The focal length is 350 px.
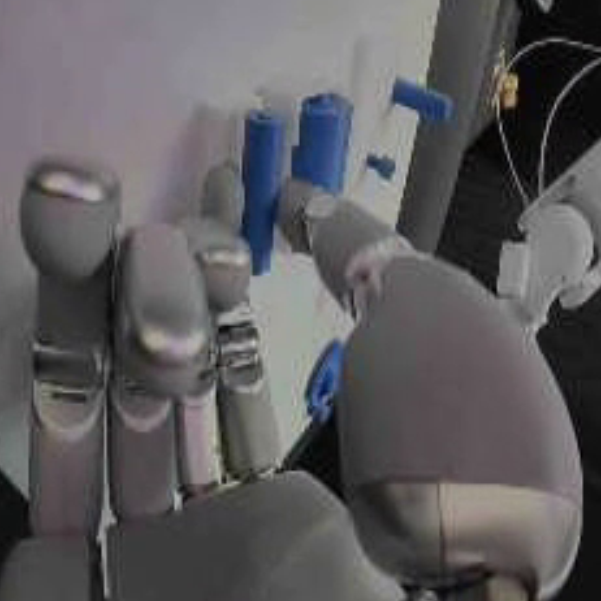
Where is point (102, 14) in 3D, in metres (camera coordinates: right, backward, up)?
(-0.057, -0.077, 0.066)

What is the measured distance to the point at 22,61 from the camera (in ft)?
0.211

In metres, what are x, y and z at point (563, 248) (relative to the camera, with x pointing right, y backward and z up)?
(0.285, -0.315, 0.041)

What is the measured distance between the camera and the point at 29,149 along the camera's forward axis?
0.076 m

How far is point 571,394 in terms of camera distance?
3.424 ft

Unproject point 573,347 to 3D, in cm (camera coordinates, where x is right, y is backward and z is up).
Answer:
(114.3, -120.4, -17.2)

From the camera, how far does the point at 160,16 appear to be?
0.301 ft

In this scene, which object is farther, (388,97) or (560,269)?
(560,269)

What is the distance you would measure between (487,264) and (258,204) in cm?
174.0

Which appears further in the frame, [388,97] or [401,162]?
[401,162]

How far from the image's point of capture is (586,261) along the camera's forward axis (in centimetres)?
30.6

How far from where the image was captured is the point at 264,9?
0.407 ft

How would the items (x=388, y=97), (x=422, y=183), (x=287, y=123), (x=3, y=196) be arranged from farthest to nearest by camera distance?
1. (x=422, y=183)
2. (x=388, y=97)
3. (x=287, y=123)
4. (x=3, y=196)

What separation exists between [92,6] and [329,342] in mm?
307

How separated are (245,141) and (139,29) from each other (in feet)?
0.174

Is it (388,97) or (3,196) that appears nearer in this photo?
(3,196)

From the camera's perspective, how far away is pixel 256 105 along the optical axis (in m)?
0.144

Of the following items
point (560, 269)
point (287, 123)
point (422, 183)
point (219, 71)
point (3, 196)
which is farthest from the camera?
point (422, 183)

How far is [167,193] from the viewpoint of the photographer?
12.5cm

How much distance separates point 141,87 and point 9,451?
0.391 feet

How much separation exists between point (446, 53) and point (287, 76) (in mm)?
289

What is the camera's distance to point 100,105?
3.51 inches
